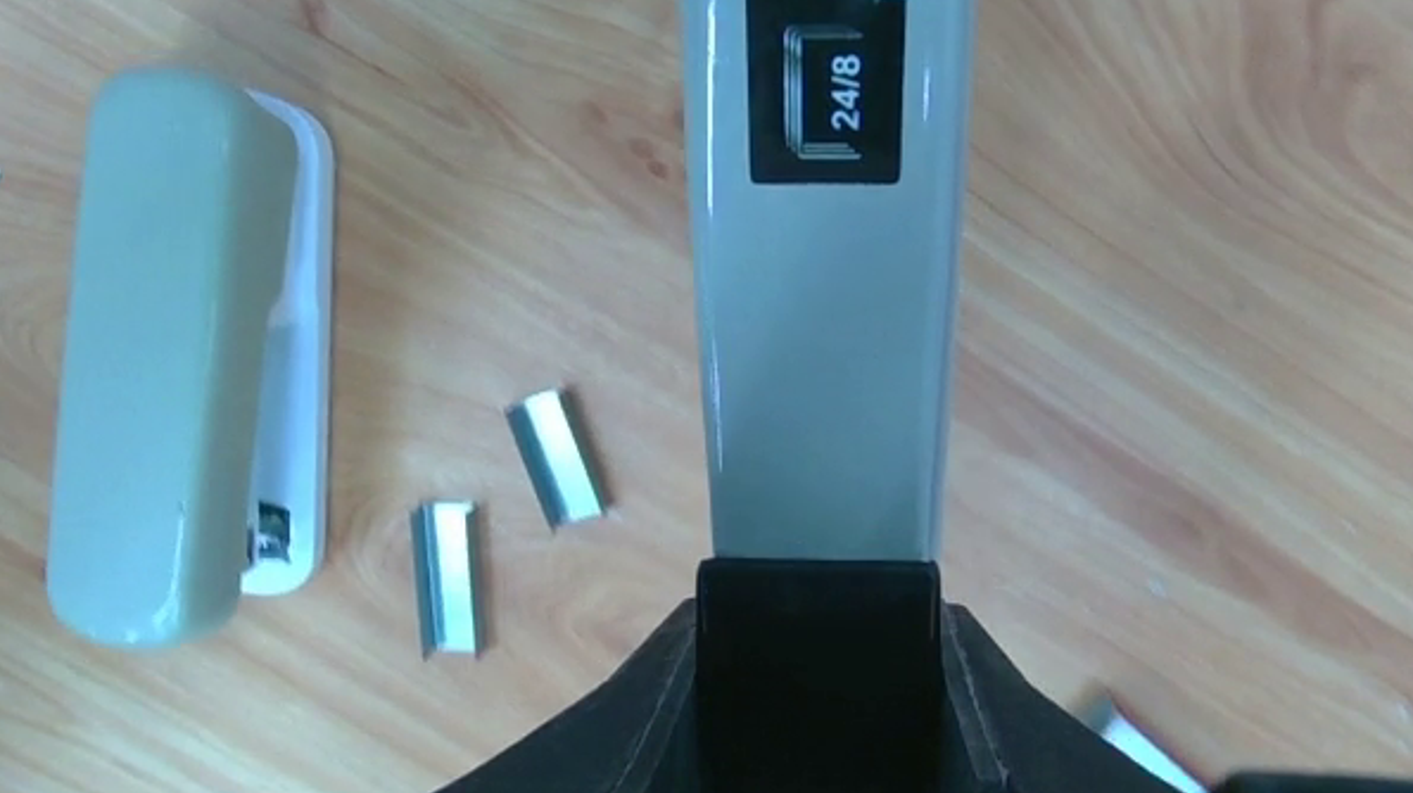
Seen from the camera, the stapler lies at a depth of 102 mm.
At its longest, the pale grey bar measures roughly 101 mm.
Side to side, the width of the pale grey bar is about 48 mm.
